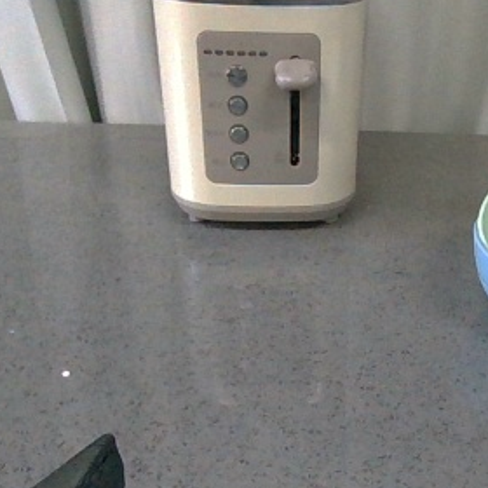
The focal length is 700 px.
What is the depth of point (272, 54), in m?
0.474
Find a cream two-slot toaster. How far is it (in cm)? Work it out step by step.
Pixel: (258, 27)
Edge pixels: (162, 84), (359, 84)
Size in the image = 359 - 162 = 197 px
True size ≈ 14.1 cm
Distance from the camera = focal length · true size / size in the image = 700 · 14.1 / 197 = 50.1 cm
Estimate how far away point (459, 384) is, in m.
0.403
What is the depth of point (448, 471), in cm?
34.6
